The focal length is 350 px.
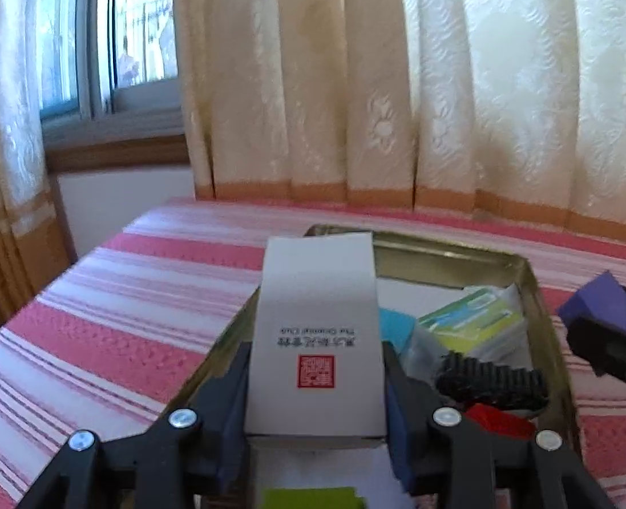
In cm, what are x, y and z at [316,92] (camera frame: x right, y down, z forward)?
(0.4, -21.3, 42.4)

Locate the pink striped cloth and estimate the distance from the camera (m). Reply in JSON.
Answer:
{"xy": [97, 331], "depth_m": 0.257}

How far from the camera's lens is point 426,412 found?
0.079 meters

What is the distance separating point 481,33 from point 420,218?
28.6cm

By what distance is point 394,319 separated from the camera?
219mm

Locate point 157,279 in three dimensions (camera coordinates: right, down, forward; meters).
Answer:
(-0.158, 0.025, 0.330)

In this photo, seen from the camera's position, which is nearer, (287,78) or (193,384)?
(193,384)

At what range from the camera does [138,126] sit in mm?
590

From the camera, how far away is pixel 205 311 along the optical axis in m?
0.286

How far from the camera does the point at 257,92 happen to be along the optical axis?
42.7cm

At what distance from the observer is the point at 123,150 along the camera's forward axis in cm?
58.4

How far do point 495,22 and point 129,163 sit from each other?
66.5 cm

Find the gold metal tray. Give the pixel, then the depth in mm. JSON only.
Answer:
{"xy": [548, 325], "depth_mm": 193}

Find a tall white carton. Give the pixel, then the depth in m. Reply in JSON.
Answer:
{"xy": [316, 331], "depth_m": 0.106}

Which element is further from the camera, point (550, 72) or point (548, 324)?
point (550, 72)

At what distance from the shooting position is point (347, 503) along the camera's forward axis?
113 mm

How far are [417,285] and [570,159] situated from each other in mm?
321

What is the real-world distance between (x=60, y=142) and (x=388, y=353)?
832 millimetres

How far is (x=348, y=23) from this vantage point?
359 mm

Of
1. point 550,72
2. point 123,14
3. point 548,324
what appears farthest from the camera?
point 123,14
